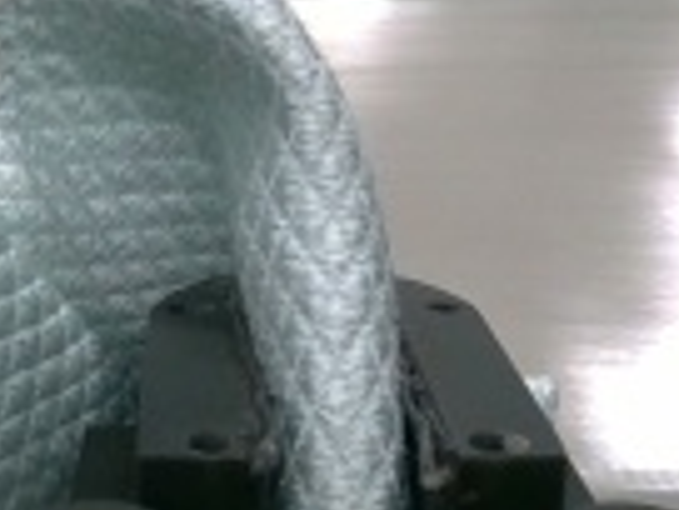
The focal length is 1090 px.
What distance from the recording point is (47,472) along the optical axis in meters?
0.103

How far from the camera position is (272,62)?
0.319 ft

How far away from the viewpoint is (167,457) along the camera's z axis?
7.5 centimetres

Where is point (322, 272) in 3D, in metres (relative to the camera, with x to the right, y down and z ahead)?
(-0.002, 0.002, 0.090)

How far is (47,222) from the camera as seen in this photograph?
0.112 metres

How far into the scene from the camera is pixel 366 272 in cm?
9.1

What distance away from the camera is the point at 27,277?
11.0 centimetres

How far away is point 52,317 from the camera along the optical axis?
11.0 centimetres

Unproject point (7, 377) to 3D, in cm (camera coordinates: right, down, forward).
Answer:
(-3.3, 1.2, 10.5)

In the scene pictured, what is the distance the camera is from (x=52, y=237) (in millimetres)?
111
